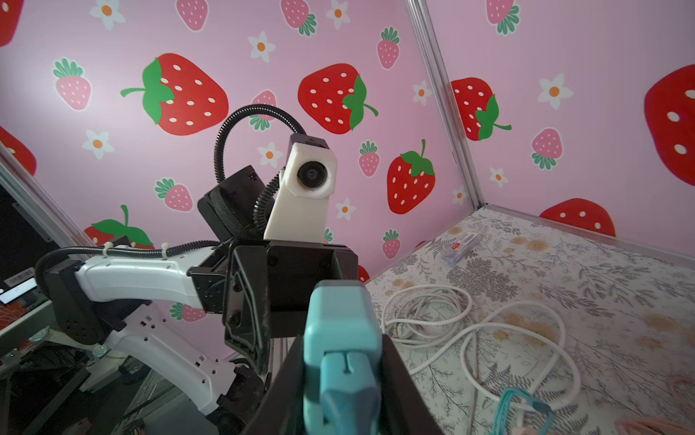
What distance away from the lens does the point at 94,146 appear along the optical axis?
1.882 ft

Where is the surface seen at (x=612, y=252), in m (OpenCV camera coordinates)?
(0.506, 0.071, 0.456)

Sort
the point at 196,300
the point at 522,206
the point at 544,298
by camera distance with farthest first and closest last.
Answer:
the point at 522,206, the point at 544,298, the point at 196,300

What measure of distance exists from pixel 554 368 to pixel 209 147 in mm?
798

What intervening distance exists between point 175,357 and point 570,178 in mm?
823

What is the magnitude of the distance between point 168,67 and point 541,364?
35.86 inches

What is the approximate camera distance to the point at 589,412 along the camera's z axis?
0.999 feet

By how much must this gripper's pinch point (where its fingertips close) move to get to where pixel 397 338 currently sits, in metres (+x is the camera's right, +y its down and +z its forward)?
(0.114, 0.196, 0.413)

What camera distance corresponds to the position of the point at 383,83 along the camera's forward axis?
691 mm

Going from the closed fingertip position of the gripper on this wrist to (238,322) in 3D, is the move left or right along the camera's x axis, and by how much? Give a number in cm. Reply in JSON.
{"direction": "left", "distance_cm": 7.1}

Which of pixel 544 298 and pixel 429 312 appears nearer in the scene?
pixel 544 298

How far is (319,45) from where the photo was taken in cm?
63.3

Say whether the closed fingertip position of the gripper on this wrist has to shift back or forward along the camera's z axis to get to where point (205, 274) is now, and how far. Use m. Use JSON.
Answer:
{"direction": "forward", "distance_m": 0.178}

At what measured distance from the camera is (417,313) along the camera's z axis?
0.538 metres

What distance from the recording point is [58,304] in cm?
32.1

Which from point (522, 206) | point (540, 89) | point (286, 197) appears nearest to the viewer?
point (286, 197)

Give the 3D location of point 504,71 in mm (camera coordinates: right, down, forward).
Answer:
(362, -295, 548)

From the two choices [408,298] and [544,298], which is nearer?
[544,298]

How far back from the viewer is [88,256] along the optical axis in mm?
321

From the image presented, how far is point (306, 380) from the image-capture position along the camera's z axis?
0.071 metres

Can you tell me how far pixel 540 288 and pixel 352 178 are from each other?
49.4cm

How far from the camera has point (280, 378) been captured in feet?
0.221

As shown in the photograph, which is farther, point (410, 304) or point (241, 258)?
point (410, 304)

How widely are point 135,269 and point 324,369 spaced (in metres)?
0.348

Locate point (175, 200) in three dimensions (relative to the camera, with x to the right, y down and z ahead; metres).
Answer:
(-0.438, -0.028, 0.636)

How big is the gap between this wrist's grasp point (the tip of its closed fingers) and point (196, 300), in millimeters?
271

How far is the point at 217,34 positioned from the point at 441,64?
0.589 meters
